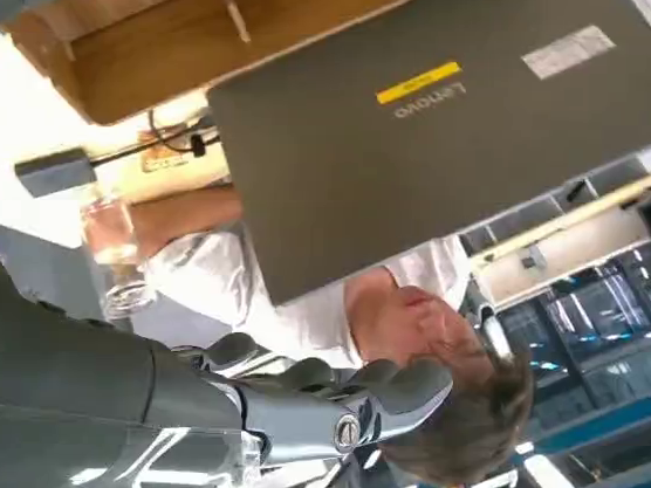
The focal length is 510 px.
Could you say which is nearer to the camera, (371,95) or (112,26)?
(112,26)

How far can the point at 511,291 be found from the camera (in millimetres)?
2801

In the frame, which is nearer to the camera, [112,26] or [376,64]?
[112,26]

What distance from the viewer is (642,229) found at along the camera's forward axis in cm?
272.0

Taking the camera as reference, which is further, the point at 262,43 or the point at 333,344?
the point at 333,344

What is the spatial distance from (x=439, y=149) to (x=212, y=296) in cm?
38.3

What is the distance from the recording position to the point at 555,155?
1.225 ft

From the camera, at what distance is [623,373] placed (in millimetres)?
4640

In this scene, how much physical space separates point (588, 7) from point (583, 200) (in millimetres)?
2258

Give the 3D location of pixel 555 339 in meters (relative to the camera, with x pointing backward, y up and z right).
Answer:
(-4.865, -0.914, 2.186)

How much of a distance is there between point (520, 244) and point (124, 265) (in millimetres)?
2428

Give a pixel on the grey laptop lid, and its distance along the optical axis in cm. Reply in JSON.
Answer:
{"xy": [471, 121], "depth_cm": 40.4}

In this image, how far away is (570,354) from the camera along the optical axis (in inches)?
188.78

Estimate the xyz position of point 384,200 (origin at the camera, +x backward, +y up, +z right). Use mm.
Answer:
(-390, 33, 45)

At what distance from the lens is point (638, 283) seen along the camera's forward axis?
4726mm

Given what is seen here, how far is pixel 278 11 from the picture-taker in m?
0.281

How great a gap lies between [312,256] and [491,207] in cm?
13.5

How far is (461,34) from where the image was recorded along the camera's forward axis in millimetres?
447
